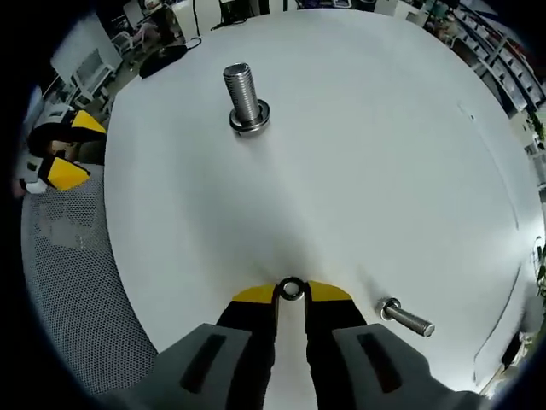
Q1. At what distance from the camera does the stud seen at column 243, row 92 appear? (in centimeters) No need to be exact.
A1. 11 cm

Q2. Range to the loose bolt seen at column 405, row 318? (in centimeters) No need to be exact.
A2. 8 cm

Q3. what depth is the small metal washer seen at column 292, row 289 at
(in centimeters) No need to be exact.
A3. 12 cm

Q4. the camera and the spot at pixel column 256, row 172 less than 20 cm apart? (Y/N)
A4. Y

Q5. I'd like the distance from the camera to the spot at pixel column 359, row 176. (in centimeters) No need to be exact.
A5. 14 cm

Q6. depth of the spot at pixel column 328, row 193
(in centimeters) No need to be exact.
A6. 14 cm

